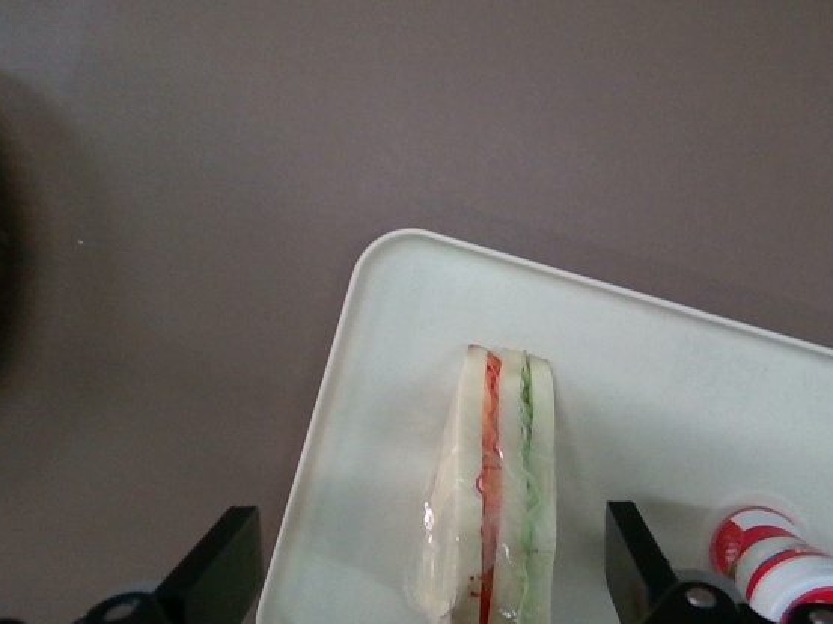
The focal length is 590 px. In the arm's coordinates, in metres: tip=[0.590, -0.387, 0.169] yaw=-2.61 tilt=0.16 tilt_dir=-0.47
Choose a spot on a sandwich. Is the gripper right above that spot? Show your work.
Sandwich: at (500, 508)
Going straight down, the gripper lands at: (468, 398)
Error right in the image: about 0.016 m
Error up in the image: about -0.041 m
Image right, in the arm's axes = (cos(yaw), sin(yaw)) = (cos(-2.61), sin(-2.61)) = (-0.862, -0.507)
Image up, in the arm's axes = (-sin(yaw), cos(yaw)) = (0.507, -0.862)
Move = error right * image right + error up * image up = 0.016 * (-0.862, -0.507) + (-0.041) * (0.507, -0.862) = (-0.035, 0.027) m
New position = tip + move = (0.590, -0.387) + (-0.035, 0.027) = (0.555, -0.360) m
Distance to move = sqrt((-0.035)^2 + 0.027^2) = 0.044 m
Lined up (within 0.02 m)? 0.044 >= 0.02, so no
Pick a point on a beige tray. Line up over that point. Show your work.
Beige tray: at (649, 380)
Going straight down, the gripper lands at: (468, 398)
Error right in the image: about 0.093 m
Error up in the image: about 0.003 m
Image right, in the arm's axes = (cos(yaw), sin(yaw)) = (cos(-2.61), sin(-2.61)) = (-0.862, -0.507)
Image up, in the arm's axes = (-sin(yaw), cos(yaw)) = (0.507, -0.862)
Move = error right * image right + error up * image up = 0.093 * (-0.862, -0.507) + 0.003 * (0.507, -0.862) = (-0.079, -0.050) m
New position = tip + move = (0.590, -0.387) + (-0.079, -0.050) = (0.511, -0.437) m
Distance to move = sqrt((-0.079)^2 + (-0.050)^2) = 0.093 m
Lined up already (within 0.02 m)? 0.093 >= 0.02, so no
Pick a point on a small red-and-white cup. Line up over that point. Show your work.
Small red-and-white cup: at (799, 576)
Going straight down, the gripper lands at: (468, 398)
Error right in the image: about 0.136 m
Error up in the image: about -0.061 m
Image right, in the arm's axes = (cos(yaw), sin(yaw)) = (cos(-2.61), sin(-2.61)) = (-0.862, -0.507)
Image up, in the arm's axes = (-sin(yaw), cos(yaw)) = (0.507, -0.862)
Move = error right * image right + error up * image up = 0.136 * (-0.862, -0.507) + (-0.061) * (0.507, -0.862) = (-0.148, -0.016) m
New position = tip + move = (0.590, -0.387) + (-0.148, -0.016) = (0.442, -0.403) m
Distance to move = sqrt((-0.148)^2 + (-0.016)^2) = 0.149 m
Lined up already (within 0.02 m)? 0.149 >= 0.02, so no
